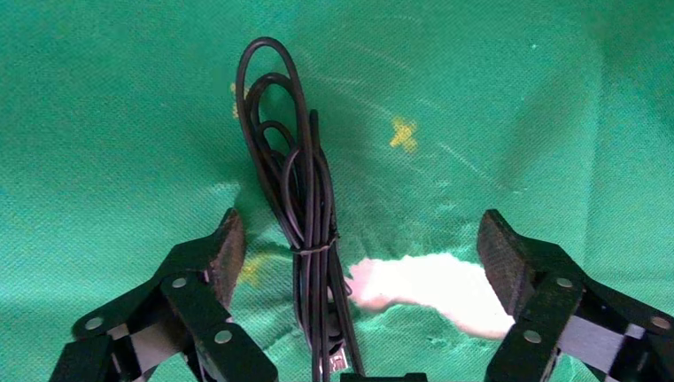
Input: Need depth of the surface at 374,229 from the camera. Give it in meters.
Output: ~0.163 m
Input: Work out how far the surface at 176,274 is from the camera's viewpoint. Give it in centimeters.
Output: ~10.5 cm
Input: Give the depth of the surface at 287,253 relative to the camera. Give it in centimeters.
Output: ~15.8 cm
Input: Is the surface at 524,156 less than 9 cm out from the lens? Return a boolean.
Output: false
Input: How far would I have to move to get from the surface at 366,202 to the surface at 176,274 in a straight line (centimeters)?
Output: ~8.1 cm
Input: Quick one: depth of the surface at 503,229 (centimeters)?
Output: ~13.4 cm
